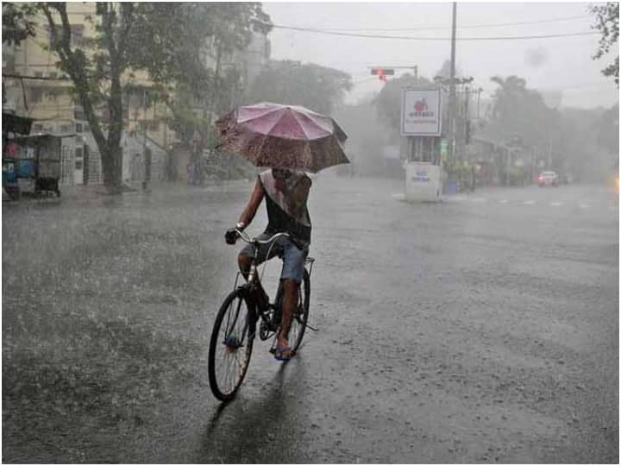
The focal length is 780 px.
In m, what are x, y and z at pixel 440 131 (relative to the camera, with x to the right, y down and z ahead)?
(0.54, -0.43, 3.29)

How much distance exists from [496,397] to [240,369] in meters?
1.57

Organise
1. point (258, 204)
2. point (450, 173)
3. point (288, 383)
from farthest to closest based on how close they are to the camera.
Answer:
point (450, 173) > point (288, 383) > point (258, 204)

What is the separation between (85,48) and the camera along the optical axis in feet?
91.4

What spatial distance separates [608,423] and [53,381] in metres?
3.27

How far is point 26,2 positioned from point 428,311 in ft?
60.1

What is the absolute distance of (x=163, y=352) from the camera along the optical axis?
18.1 ft

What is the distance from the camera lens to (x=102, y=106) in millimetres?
21406

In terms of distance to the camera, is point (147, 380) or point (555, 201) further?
point (555, 201)

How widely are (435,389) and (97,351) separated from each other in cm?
236

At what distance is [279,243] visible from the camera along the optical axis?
3.83 metres

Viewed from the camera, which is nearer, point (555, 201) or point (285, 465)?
point (285, 465)

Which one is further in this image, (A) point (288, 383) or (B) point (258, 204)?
(A) point (288, 383)

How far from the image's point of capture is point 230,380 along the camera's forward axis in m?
4.45

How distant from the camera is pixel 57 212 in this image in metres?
15.1

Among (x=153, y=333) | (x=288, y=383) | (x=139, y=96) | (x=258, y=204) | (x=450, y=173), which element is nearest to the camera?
(x=258, y=204)

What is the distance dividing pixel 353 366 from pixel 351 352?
1.10 ft

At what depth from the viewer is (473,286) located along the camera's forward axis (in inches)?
339

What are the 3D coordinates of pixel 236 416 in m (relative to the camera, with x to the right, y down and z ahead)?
(-0.40, 0.99, 4.23)

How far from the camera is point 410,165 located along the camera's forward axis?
150 inches

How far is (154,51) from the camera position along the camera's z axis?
23.2 ft

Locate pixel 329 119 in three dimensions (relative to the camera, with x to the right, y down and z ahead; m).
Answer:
(0.07, -0.38, 2.64)

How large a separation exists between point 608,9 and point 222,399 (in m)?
10.8
